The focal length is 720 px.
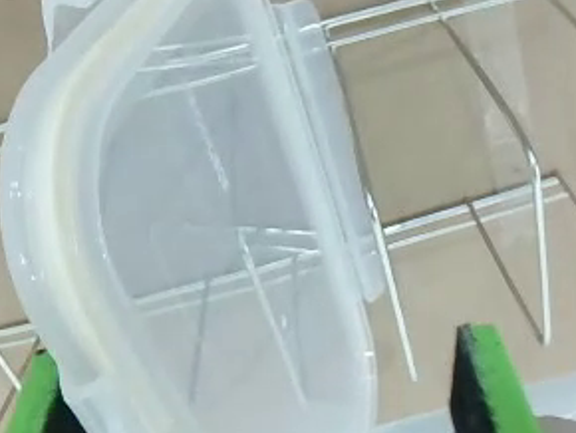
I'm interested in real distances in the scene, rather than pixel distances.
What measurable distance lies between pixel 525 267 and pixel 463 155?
65 mm

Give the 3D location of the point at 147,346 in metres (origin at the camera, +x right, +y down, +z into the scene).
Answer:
(-0.022, 0.021, 0.113)

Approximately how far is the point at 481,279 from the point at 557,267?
35 mm

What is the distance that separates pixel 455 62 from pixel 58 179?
7.13 inches

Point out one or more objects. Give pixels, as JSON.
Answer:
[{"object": "clear lid", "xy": [209, 312]}]

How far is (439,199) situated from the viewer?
280 millimetres

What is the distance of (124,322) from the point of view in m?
0.109

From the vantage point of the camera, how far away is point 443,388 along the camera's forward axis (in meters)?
0.340

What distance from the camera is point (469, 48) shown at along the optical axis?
245mm

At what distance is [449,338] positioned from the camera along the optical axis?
1.056ft

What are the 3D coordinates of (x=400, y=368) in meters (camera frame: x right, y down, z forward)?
(0.052, 0.071, 0.330)

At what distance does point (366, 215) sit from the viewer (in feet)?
0.914

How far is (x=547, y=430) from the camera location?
106 mm

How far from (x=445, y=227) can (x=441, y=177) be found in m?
0.023

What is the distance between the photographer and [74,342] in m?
0.103

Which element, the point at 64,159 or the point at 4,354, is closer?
the point at 64,159

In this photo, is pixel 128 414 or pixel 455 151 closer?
pixel 128 414

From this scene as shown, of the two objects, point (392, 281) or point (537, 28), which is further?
point (392, 281)
